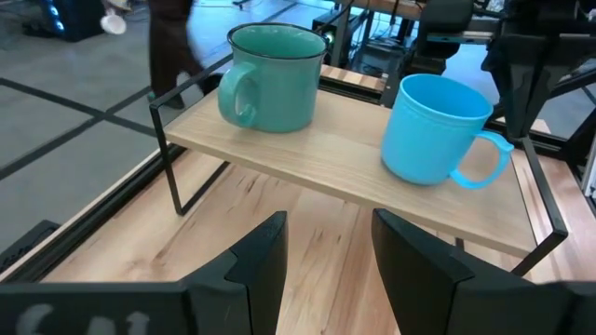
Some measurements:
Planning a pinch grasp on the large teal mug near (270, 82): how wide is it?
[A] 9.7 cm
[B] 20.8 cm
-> A
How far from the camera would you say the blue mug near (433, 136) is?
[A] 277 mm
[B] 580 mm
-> A
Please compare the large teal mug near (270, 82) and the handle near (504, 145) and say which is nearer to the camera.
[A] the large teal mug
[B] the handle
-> B
